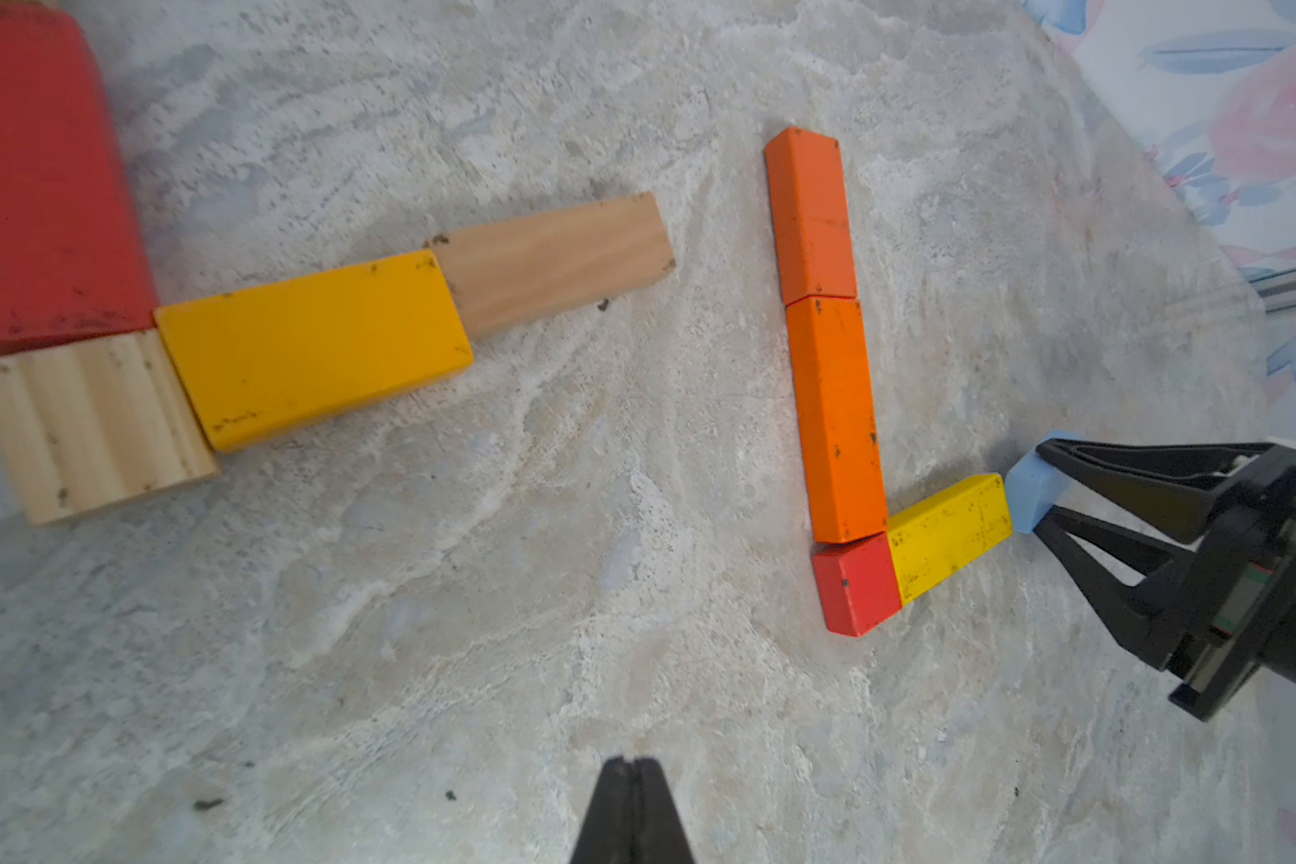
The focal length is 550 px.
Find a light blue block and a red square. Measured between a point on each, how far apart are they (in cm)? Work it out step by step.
Light blue block: pixel (1032, 483), depth ≈ 27.7 cm
Red square: pixel (856, 582), depth ≈ 21.2 cm
Offset in the image plane ≈ 12.0 cm
Depth offset = 27.7 - 21.2 = 6.5 cm
Straight-line distance = √(offset in the image plane² + depth offset²) = √(12.0² + 6.5²) = 13.6 cm
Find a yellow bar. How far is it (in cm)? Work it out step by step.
Position in the image: (944, 530)
Edge pixels: (930, 496), (965, 565)
Apparent size = √((965 - 930)² + (565 - 496)²) = 77 px
True size ≈ 3.4 cm
Depth = focal length · true size / apparent size = 550 · 3.4 / 77 = 24.3 cm
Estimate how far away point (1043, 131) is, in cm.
34.3
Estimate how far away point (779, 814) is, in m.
0.205
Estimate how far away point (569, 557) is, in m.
0.170
